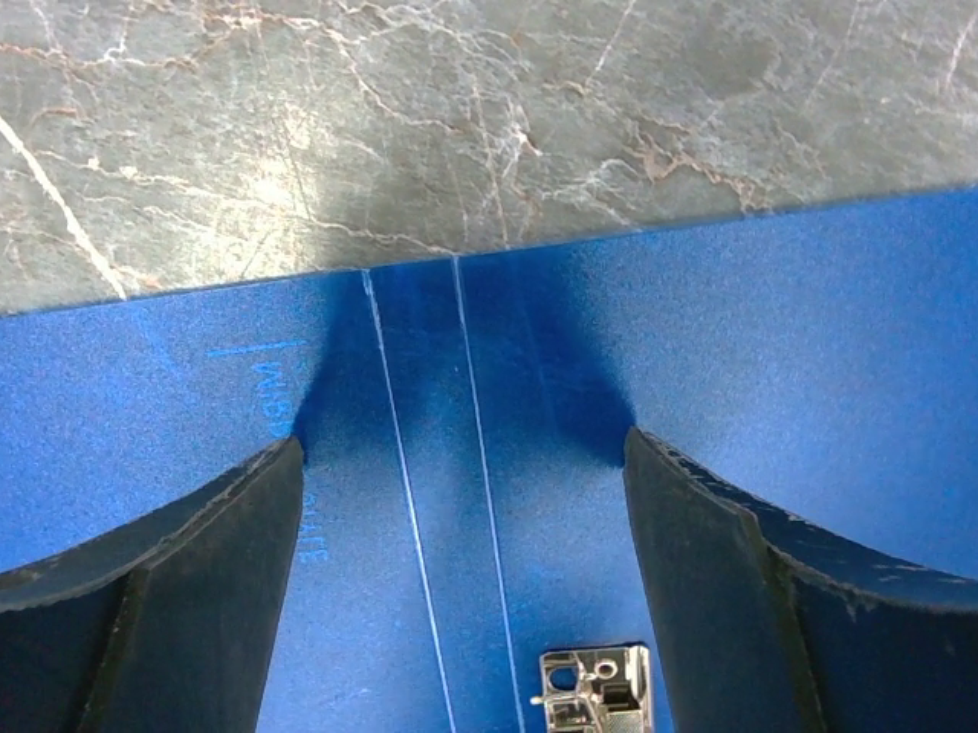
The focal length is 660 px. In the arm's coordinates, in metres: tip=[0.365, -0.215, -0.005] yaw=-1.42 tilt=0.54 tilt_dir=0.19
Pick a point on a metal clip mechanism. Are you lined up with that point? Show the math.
Metal clip mechanism: pixel (593, 698)
Where the gripper would land: (463, 450)
Offset right in the picture ≈ 0.033 m
Offset up in the picture ≈ -0.067 m
Picture right, in the arm's axes = (cos(yaw), sin(yaw)) = (cos(-1.42), sin(-1.42)) = (0.150, -0.989)
Picture up, in the arm's axes = (-sin(yaw), cos(yaw)) = (0.989, 0.150)
Move = offset right × picture right + offset up × picture up = 0.033 × (0.150, -0.989) + (-0.067) × (0.989, 0.150) = (-0.061, -0.043) m
New position = tip + move = (0.365, -0.215) + (-0.061, -0.043) = (0.304, -0.258) m
Length of the move = √((-0.061)² + (-0.043)²) = 0.075 m
Lined up (within 0.02 m)? 0.075 ≥ 0.02, so no
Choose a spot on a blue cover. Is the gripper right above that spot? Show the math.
Blue cover: pixel (859, 347)
Where the gripper would land: (463, 450)
Offset right in the picture ≈ 0.082 m
Offset up in the picture ≈ 0.026 m
Picture right, in the arm's axes = (cos(yaw), sin(yaw)) = (cos(-1.42), sin(-1.42)) = (0.150, -0.989)
Picture up, in the arm's axes = (-sin(yaw), cos(yaw)) = (0.989, 0.150)
Move = offset right × picture right + offset up × picture up = 0.082 × (0.150, -0.989) + 0.026 × (0.989, 0.150) = (0.038, -0.077) m
New position = tip + move = (0.365, -0.215) + (0.038, -0.077) = (0.403, -0.292) m
Length of the move = √(0.038² + (-0.077)²) = 0.086 m
Lined up (within 0.02 m)? 0.086 ≥ 0.02, so no
